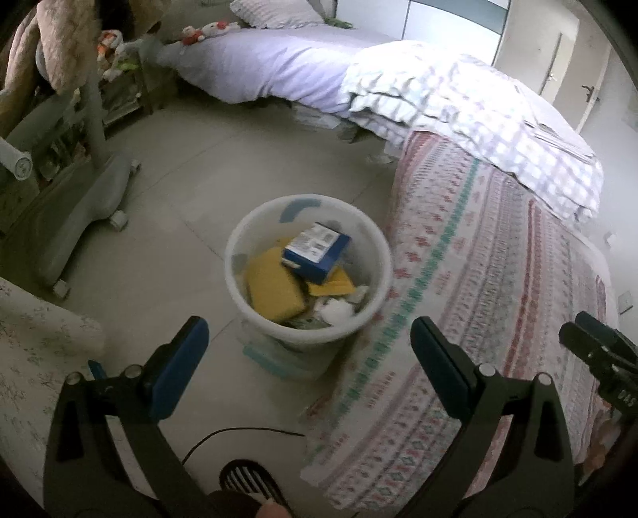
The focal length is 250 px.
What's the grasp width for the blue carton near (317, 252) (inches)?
Just about 2.3 inches.
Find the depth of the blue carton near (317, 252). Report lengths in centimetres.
28.7 centimetres from the camera.
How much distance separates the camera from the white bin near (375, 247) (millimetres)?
Approximately 285 millimetres.
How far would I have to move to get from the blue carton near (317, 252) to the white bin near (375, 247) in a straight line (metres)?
Roughly 0.069 metres in a straight line.
